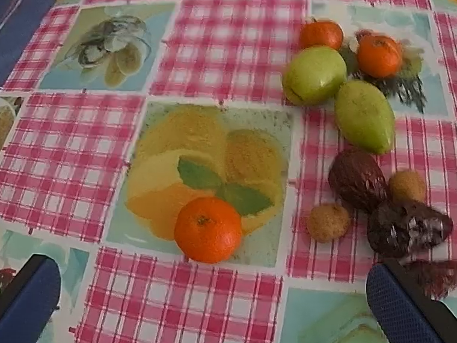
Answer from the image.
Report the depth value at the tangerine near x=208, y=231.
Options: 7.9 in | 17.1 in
7.9 in

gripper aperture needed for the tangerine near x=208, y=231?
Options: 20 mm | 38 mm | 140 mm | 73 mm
38 mm

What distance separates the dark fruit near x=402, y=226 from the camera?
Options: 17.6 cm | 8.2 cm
17.6 cm

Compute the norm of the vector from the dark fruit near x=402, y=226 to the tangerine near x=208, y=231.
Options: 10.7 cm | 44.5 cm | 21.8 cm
10.7 cm

